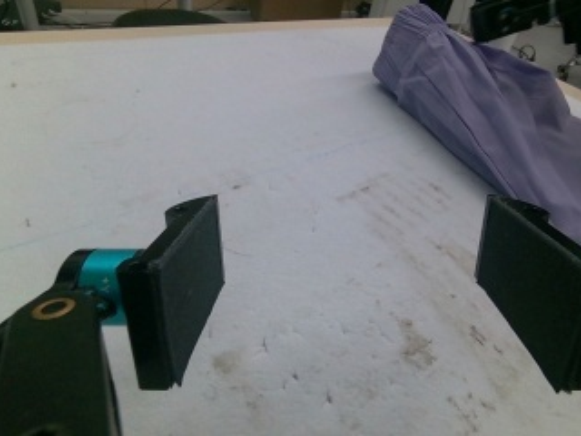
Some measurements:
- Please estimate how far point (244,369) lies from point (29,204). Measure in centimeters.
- Somewhere around 12.5 cm.
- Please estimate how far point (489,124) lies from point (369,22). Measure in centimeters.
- Somewhere around 30.2 cm.
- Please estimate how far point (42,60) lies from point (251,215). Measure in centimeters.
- Somewhere around 20.7 cm.
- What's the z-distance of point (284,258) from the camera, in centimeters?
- That's 18.2 cm.
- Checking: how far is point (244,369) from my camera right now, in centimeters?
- Somewhere near 14.1 cm.
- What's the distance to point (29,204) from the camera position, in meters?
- Looks like 0.185 m.
